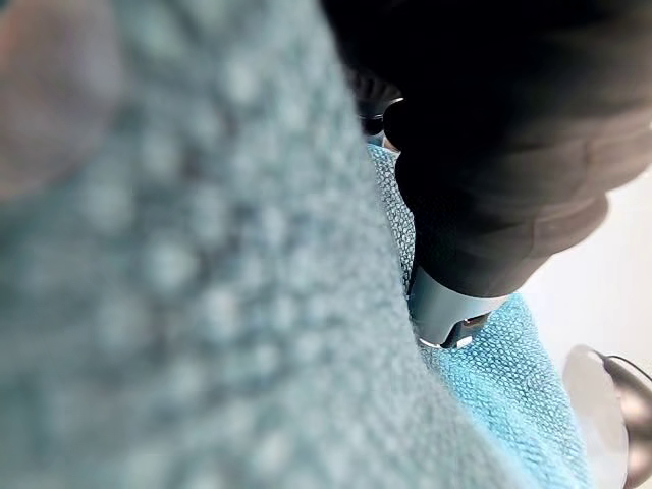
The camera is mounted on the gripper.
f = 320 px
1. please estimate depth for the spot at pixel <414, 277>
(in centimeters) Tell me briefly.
Roughly 8.5 cm from the viewpoint.
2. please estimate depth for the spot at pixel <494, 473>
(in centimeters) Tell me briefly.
Roughly 8.1 cm from the viewpoint.
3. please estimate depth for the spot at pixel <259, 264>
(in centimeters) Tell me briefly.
Roughly 5.1 cm from the viewpoint.
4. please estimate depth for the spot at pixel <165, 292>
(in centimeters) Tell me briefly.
Roughly 4.3 cm from the viewpoint.
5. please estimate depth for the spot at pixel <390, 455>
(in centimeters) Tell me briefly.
Roughly 5.9 cm from the viewpoint.
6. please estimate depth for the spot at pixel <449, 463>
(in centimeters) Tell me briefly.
Roughly 7.2 cm from the viewpoint.
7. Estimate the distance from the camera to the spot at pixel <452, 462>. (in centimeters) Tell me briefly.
Roughly 7.3 cm from the viewpoint.
